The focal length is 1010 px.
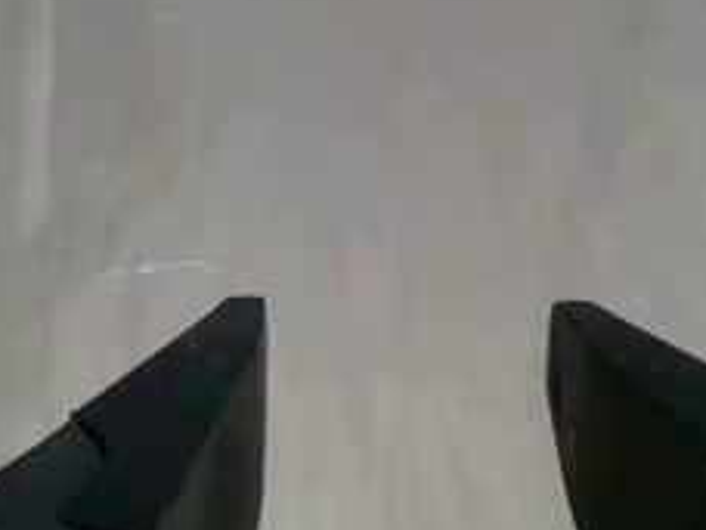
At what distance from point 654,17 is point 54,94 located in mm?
170

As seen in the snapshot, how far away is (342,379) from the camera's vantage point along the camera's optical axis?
0.736 ft

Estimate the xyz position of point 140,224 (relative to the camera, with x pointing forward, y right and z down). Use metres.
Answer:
(0.247, -0.053, -0.010)

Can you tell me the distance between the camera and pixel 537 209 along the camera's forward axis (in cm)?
24.9

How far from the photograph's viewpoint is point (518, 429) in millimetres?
218

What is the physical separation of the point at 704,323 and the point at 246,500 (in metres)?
0.164

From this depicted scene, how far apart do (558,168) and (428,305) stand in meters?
0.052

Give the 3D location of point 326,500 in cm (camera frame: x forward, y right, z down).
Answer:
(21.0, -0.6, 4.8)

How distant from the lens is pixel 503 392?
0.731ft

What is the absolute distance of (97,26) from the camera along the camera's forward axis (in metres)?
0.287

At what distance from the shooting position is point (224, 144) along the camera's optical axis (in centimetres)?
26.2

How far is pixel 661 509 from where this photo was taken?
80mm

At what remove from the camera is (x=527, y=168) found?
0.255m

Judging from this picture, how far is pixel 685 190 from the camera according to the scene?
9.88 inches

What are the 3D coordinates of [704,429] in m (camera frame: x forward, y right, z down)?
(0.076, 0.025, 0.012)
